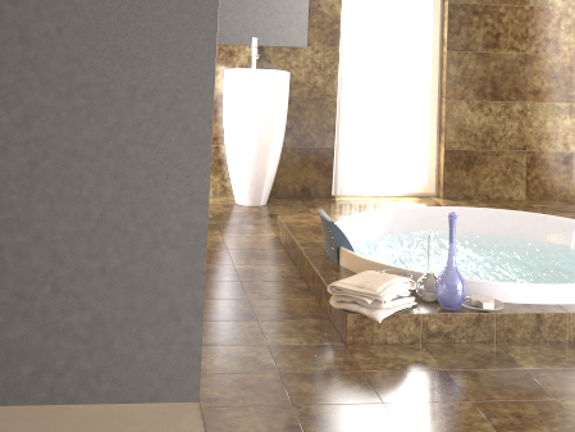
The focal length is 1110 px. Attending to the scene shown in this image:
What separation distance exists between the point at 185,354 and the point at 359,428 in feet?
2.20

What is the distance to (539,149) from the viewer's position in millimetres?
8461

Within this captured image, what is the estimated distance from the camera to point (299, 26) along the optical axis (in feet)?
26.2

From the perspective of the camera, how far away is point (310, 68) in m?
8.07

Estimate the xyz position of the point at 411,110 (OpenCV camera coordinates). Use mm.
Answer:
(1201, -977, 10914)

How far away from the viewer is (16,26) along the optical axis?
13.2 ft

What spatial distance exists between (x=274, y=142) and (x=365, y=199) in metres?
0.92

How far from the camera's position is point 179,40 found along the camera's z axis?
4114 millimetres

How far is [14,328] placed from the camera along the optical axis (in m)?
4.23

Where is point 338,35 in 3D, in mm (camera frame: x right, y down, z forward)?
(371, -1262, 8057)

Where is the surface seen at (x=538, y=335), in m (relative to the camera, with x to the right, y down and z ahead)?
(1.10, 0.50, 5.23)

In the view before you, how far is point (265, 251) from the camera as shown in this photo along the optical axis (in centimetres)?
663

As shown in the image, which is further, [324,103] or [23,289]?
[324,103]

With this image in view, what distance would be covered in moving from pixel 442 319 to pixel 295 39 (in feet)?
11.0

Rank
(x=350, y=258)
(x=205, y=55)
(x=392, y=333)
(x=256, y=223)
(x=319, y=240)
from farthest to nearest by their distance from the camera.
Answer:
(x=256, y=223), (x=319, y=240), (x=350, y=258), (x=392, y=333), (x=205, y=55)

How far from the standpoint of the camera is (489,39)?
8.24 m

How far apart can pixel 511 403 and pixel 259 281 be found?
1.84 metres

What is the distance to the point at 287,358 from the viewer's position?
489 centimetres

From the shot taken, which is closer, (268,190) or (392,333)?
(392,333)

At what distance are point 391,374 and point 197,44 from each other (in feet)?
5.08

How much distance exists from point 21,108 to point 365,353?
1.82 meters

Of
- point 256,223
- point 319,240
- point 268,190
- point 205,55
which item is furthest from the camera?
point 268,190

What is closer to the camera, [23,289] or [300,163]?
[23,289]
